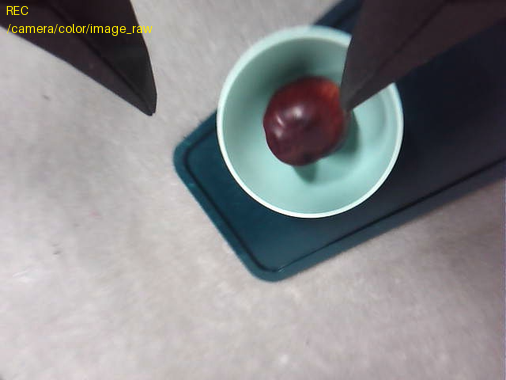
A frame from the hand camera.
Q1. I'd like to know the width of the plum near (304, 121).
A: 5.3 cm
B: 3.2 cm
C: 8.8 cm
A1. A

